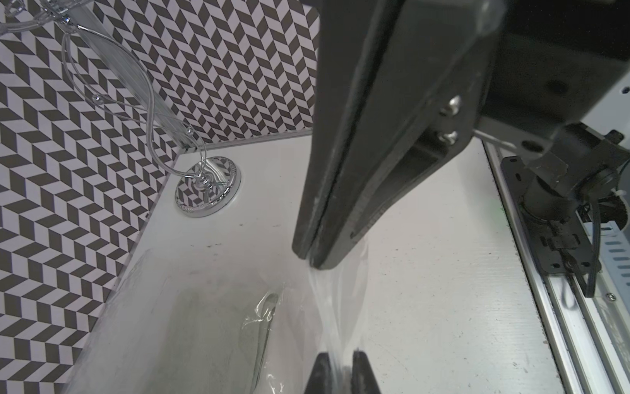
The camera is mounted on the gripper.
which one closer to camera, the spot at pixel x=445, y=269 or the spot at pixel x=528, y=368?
the spot at pixel x=528, y=368
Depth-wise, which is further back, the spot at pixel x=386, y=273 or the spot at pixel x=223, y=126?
the spot at pixel x=223, y=126
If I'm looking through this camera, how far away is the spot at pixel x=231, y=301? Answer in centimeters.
40.7 centimetres
